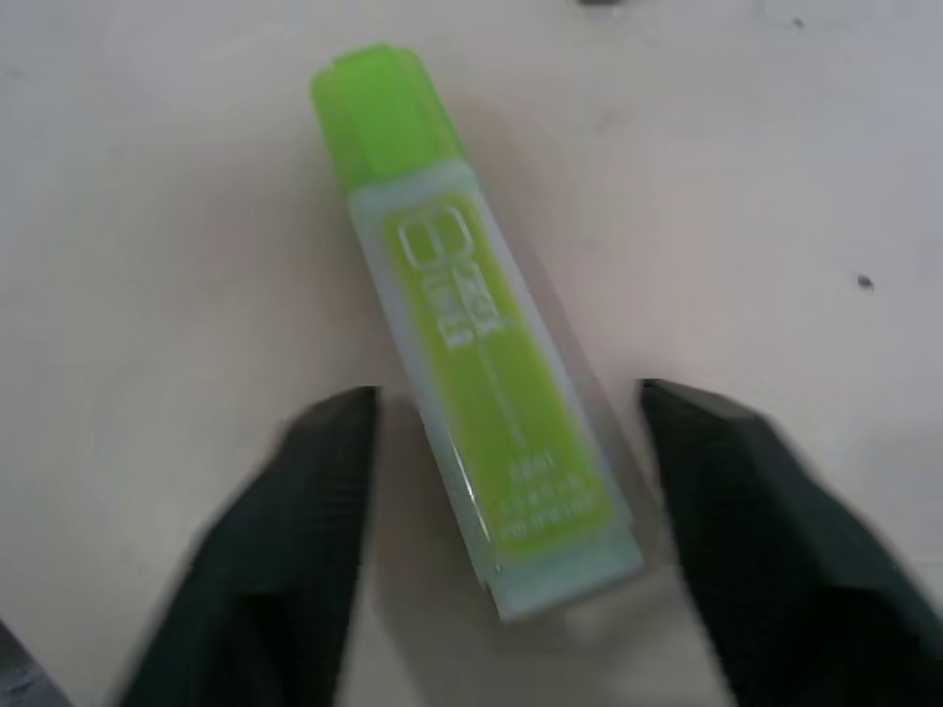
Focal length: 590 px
**Find the true width of the lime-green marker. Use a full sentence.**
The lime-green marker measures 2.4 centimetres across.

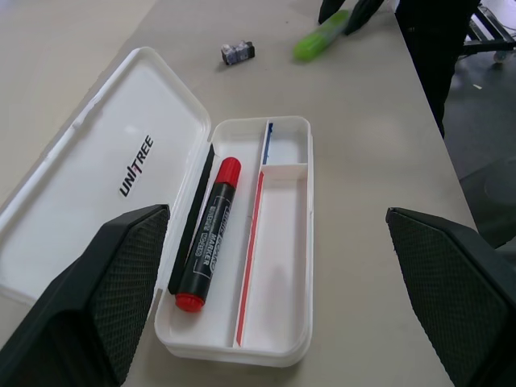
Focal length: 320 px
**Find the true width of the red marker. Use a full sentence.**
The red marker measures 1.8 centimetres across.

